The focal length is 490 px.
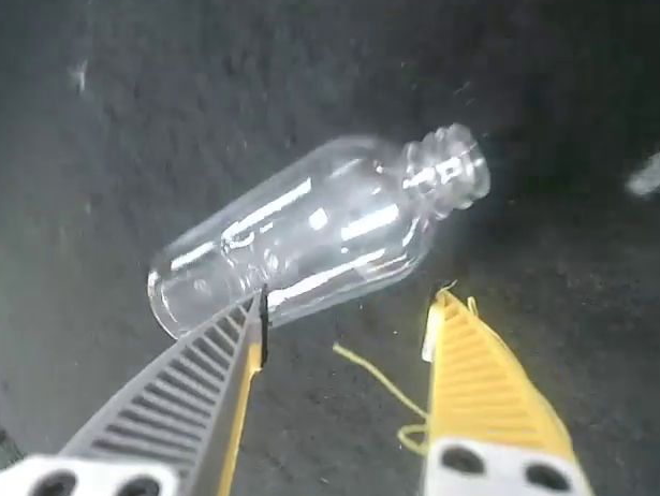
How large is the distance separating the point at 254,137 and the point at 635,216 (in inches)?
4.98

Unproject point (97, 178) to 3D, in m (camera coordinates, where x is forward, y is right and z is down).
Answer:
(0.259, -0.124, -0.037)

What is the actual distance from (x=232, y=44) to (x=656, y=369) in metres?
0.169

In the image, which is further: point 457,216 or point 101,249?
point 101,249

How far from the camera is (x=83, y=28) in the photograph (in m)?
0.230

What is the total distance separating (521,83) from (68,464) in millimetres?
128

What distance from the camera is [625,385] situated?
0.443 ft

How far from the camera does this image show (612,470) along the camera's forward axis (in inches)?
5.64

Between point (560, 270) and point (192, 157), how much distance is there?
0.150 m

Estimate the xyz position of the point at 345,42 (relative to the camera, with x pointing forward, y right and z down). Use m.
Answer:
(0.153, 0.005, -0.065)

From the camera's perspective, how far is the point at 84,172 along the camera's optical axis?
264 mm

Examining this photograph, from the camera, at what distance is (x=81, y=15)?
0.229 m

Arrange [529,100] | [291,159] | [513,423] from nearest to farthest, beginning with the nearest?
1. [513,423]
2. [529,100]
3. [291,159]

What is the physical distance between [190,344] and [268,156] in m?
0.096

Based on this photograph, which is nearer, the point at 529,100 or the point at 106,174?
the point at 529,100

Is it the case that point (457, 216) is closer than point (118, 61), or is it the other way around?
point (457, 216)

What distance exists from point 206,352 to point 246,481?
181 millimetres

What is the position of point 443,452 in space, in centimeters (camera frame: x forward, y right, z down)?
(7.9, 1.8, 3.2)

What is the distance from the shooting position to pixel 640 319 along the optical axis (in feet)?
0.421

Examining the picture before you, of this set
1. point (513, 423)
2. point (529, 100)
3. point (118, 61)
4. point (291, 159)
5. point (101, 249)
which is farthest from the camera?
point (101, 249)

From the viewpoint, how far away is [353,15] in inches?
5.85

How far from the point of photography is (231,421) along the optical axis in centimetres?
9.9

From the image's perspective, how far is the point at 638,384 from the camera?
133mm
